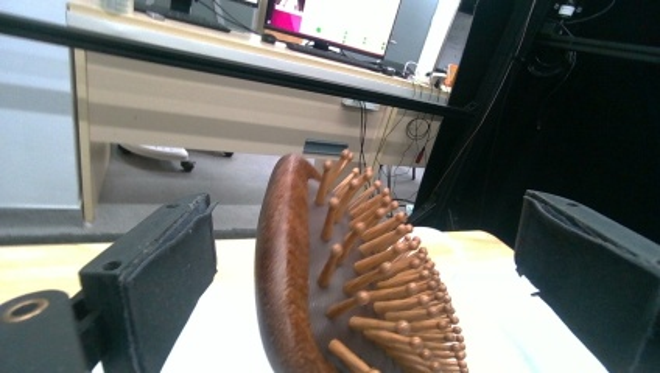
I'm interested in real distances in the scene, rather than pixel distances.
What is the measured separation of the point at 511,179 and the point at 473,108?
0.36m

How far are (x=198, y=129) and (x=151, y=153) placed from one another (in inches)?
20.85

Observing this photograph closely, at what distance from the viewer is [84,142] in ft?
3.63

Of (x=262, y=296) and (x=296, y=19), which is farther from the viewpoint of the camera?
(x=296, y=19)

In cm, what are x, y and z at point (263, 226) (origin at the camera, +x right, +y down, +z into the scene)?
(-1.8, 1.1, 9.1)

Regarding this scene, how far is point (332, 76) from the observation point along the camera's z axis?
1300 mm

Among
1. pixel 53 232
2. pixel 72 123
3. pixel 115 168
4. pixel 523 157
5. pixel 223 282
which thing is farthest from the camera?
pixel 115 168

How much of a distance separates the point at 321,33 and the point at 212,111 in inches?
26.22

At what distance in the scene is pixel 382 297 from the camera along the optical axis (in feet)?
0.30

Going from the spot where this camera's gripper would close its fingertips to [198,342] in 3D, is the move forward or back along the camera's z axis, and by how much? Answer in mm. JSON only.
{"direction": "forward", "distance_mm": 138}

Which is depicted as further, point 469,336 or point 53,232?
point 53,232

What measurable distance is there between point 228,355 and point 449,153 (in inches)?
51.74

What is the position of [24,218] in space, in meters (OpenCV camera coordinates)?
(-1.026, 0.106, 1.122)

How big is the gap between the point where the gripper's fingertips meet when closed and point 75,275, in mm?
306

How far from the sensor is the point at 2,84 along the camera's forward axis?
0.94 m

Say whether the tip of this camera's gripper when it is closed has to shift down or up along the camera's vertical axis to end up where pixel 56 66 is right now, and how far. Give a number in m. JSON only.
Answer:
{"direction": "up", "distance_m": 0.356}

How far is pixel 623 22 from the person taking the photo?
105.5 cm

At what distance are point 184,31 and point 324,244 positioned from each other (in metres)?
1.19

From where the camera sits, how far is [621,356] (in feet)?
0.22

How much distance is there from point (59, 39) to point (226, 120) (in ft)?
1.92

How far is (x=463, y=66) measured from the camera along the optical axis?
125.1 centimetres

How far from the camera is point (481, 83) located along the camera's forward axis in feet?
4.22

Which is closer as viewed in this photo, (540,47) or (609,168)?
(609,168)

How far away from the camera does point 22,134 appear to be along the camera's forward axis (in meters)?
1.01

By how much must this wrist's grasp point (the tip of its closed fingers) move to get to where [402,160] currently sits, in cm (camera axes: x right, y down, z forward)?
(34.9, -13.7, 157.7)

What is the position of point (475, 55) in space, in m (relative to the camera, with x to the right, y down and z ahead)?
(0.532, -0.485, 1.236)

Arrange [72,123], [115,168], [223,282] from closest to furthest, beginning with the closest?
1. [223,282]
2. [72,123]
3. [115,168]
